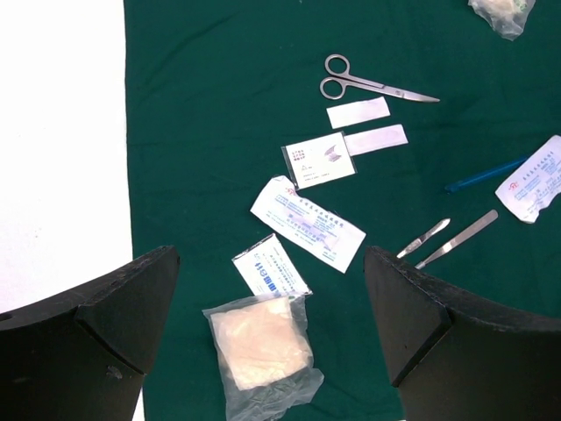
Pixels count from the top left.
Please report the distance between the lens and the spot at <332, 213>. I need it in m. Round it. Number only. 0.34
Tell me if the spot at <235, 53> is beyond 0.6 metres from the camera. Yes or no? No
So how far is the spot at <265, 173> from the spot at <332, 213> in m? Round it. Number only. 0.08
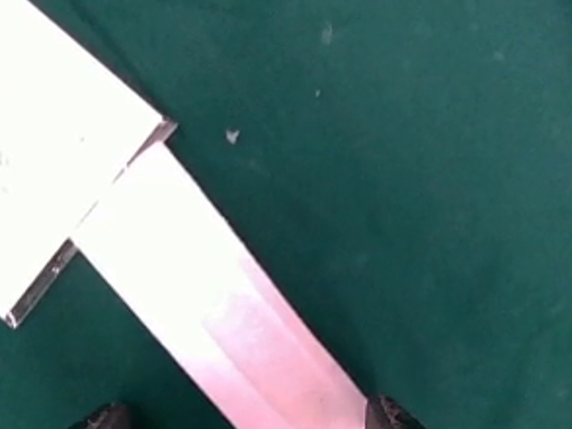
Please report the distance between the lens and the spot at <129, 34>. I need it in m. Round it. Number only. 0.13
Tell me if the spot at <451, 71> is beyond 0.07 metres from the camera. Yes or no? Yes
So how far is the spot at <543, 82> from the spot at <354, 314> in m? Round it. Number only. 0.05
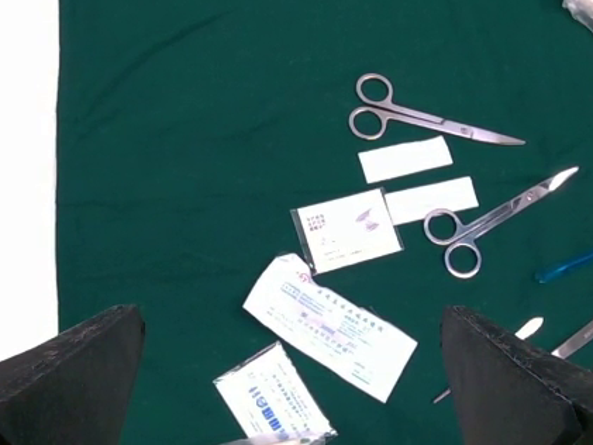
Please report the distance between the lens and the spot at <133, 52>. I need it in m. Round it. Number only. 0.41
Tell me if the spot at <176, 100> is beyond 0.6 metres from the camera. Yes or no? No
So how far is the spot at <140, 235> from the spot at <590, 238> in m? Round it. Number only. 0.33
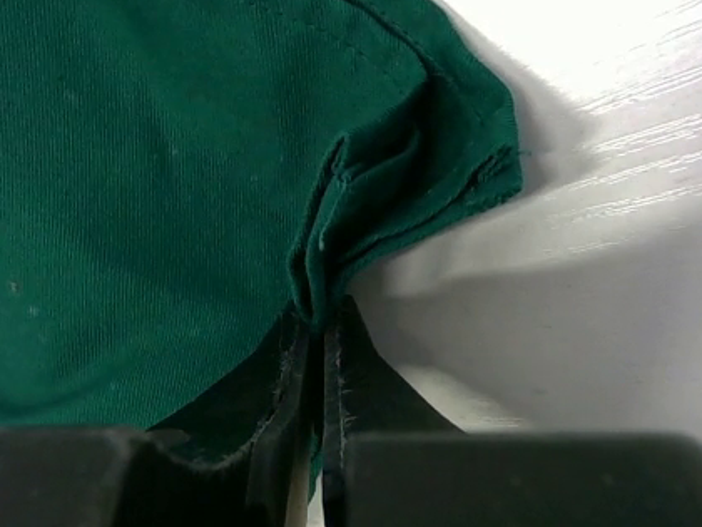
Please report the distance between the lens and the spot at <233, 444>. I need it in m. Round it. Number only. 0.07
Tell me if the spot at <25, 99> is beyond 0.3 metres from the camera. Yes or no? No
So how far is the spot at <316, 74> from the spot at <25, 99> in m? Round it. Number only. 0.08
